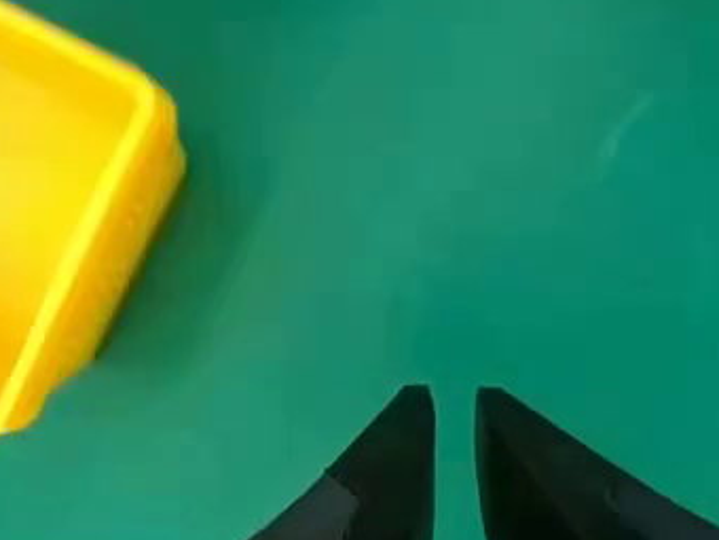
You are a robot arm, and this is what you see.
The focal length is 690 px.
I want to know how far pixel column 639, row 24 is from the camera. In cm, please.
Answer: 24.5 centimeters
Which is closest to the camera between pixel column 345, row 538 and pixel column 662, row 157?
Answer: Pixel column 345, row 538
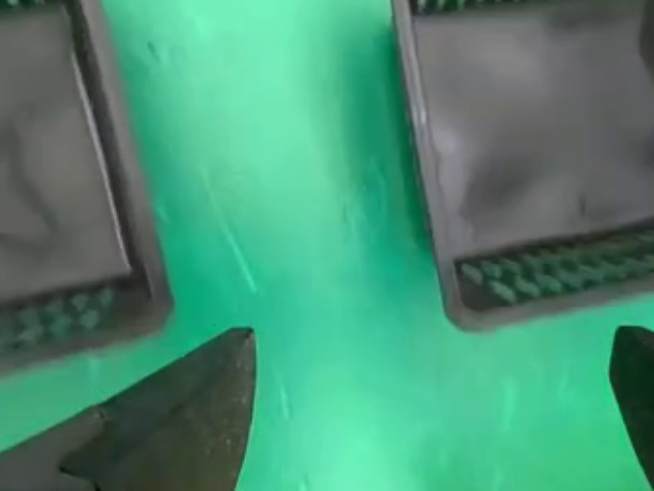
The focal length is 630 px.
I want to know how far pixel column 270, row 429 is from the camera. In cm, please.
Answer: 20.6 centimeters
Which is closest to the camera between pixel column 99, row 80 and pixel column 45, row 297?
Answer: Pixel column 99, row 80
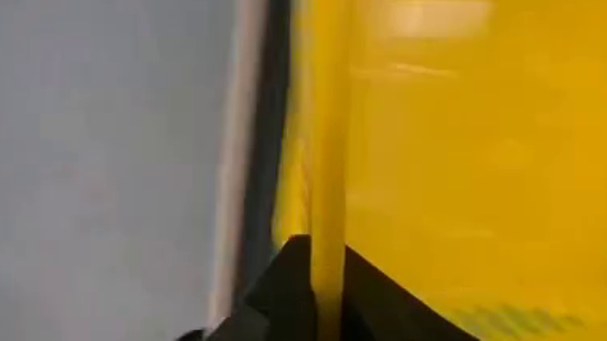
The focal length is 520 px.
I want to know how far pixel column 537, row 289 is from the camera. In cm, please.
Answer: 19.2 centimeters
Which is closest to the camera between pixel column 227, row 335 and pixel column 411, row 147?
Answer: Pixel column 227, row 335
